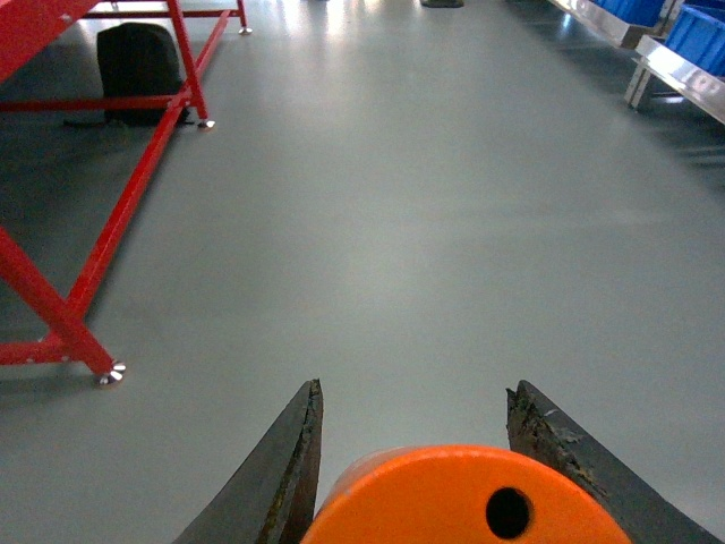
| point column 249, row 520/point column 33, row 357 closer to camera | point column 249, row 520 |
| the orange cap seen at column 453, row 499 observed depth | 6.0 centimeters |
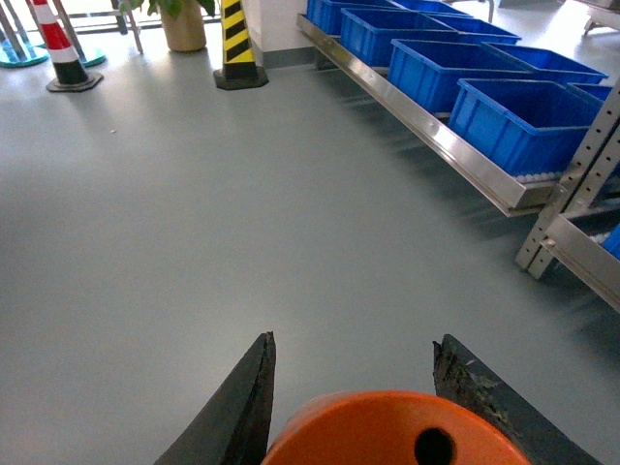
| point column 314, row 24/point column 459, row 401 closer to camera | point column 459, row 401 |
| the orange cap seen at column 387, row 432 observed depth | 6.9 centimeters |
